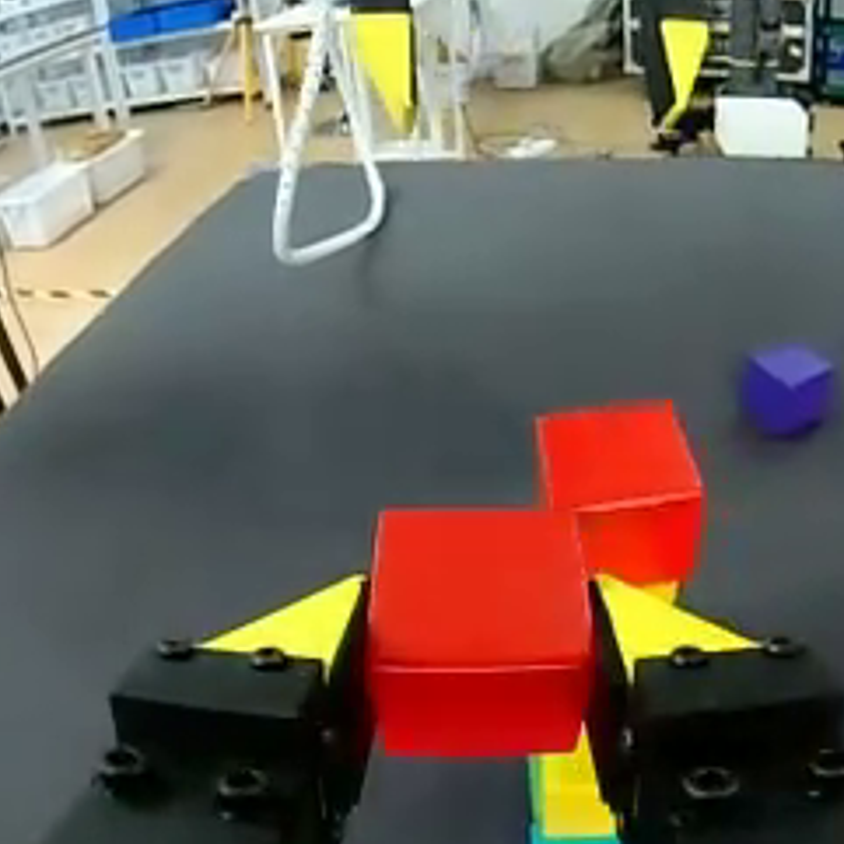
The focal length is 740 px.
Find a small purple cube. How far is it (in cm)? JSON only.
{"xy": [789, 386], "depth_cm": 31.1}
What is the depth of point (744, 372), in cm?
33.4
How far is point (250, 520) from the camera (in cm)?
29.8
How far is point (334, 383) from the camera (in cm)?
38.1
